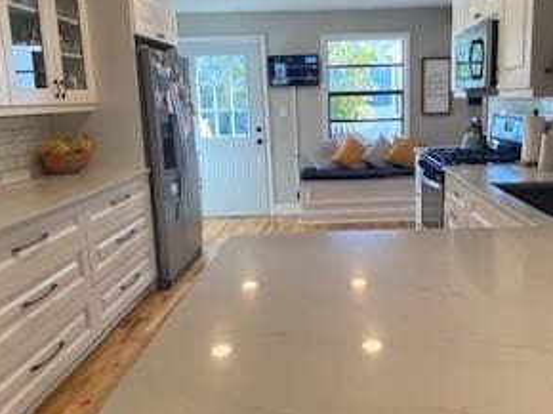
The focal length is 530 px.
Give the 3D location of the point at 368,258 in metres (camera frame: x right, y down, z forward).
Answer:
(0.24, 0.13, 1.32)

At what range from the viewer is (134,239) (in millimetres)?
3568

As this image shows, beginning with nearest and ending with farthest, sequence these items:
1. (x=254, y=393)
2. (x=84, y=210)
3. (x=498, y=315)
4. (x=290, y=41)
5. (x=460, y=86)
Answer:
(x=254, y=393) → (x=498, y=315) → (x=84, y=210) → (x=460, y=86) → (x=290, y=41)

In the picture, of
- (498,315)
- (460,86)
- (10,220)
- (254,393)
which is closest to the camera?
(254,393)

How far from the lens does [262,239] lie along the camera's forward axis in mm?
1550

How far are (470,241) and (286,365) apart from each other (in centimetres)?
78

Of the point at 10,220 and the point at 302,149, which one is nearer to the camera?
the point at 10,220

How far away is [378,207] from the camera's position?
524 cm

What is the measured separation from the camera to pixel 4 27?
2.71 metres

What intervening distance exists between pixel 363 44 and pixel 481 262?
4846 mm

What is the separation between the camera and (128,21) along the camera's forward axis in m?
3.52

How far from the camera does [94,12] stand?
3.53m

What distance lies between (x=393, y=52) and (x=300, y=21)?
1.08 meters

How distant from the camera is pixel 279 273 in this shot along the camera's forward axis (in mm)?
1251

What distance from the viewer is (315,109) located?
227 inches

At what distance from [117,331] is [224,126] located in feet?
10.1

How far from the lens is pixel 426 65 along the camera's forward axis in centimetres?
557

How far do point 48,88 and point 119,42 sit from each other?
26.3 inches

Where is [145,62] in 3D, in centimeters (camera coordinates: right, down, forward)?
(-84, -97, 359)

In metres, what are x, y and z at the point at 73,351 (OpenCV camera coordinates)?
(-0.98, 0.71, 2.85)

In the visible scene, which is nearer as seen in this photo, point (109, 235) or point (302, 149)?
point (109, 235)

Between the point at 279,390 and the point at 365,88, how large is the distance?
209 inches

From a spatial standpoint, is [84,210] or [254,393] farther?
[84,210]
